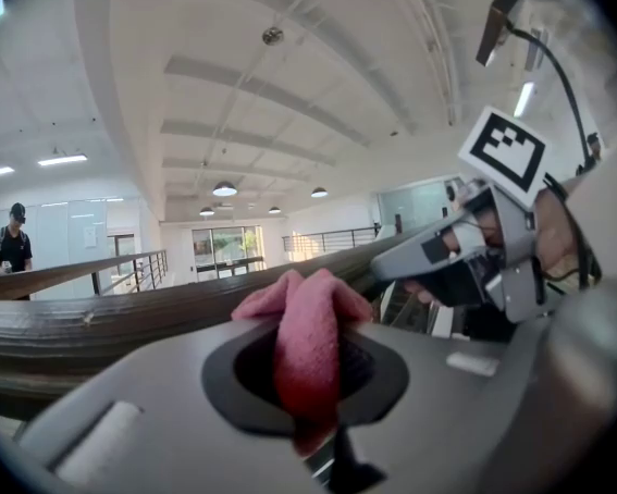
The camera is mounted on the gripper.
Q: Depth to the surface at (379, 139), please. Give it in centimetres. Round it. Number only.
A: 457
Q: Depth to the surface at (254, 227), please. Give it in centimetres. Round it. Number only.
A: 685
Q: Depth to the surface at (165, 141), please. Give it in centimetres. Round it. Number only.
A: 260
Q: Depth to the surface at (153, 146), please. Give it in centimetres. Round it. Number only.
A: 203
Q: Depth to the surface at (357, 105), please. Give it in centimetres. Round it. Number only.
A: 288
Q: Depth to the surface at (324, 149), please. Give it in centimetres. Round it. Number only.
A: 488
